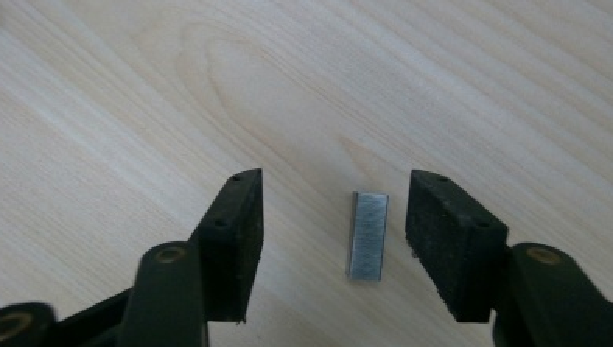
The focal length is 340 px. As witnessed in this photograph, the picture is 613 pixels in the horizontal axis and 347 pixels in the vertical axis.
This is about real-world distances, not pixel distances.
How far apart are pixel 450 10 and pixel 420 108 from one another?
0.145ft

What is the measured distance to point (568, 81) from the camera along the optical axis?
0.141 m

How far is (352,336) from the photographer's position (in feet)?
0.463

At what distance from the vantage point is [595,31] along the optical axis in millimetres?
141

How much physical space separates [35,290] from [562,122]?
23.6 cm

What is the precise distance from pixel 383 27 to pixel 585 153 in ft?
0.328

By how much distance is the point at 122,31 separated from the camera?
0.481ft

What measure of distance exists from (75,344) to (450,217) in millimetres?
77

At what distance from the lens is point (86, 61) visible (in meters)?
0.147

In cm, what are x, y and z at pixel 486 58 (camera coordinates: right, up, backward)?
(7.6, 4.9, -14.2)

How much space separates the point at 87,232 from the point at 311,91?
114 mm

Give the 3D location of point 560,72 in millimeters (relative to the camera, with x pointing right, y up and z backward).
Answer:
(107, 43, -141)

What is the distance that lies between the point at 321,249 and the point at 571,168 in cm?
11.0

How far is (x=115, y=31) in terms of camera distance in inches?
5.78

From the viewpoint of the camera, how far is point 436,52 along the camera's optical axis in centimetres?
14.3

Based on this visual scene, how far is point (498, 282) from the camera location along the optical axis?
7.1 centimetres

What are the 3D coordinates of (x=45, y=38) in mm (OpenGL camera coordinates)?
(-114, 59, -148)

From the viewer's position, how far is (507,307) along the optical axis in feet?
0.217
